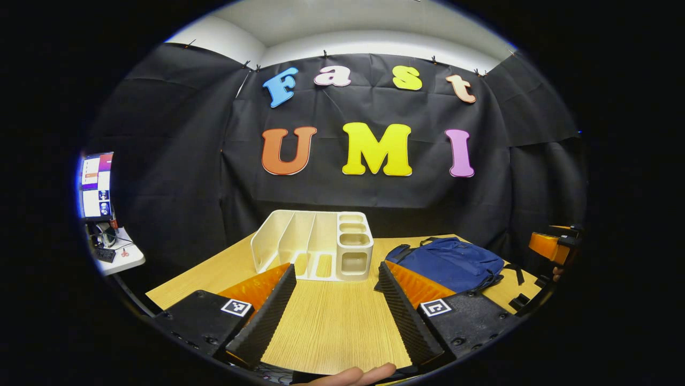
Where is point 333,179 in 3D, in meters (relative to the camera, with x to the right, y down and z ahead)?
(-0.039, -0.084, 0.774)

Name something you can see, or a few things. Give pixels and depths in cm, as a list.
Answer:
- white plastic bookshelf (316, 246): 58.5 cm

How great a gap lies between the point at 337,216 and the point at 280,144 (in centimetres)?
51.1

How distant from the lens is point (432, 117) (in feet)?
2.293

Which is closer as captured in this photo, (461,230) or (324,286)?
(324,286)

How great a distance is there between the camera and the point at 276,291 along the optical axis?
3.43 inches

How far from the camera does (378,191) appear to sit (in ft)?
2.470

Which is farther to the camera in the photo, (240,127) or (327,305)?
(240,127)

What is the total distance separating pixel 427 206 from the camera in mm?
729

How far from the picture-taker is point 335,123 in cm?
75.8

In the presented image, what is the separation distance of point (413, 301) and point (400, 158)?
2.451ft

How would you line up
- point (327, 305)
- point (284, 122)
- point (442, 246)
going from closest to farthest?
point (327, 305), point (442, 246), point (284, 122)

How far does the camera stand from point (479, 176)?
24.45 inches

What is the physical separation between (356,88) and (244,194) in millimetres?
873

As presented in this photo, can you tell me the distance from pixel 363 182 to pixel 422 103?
1.963ft

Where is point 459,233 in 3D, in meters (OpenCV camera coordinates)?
(0.593, 0.217, 0.679)

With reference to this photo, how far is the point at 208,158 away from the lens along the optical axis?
65.8 cm

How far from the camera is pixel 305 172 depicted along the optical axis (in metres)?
0.775
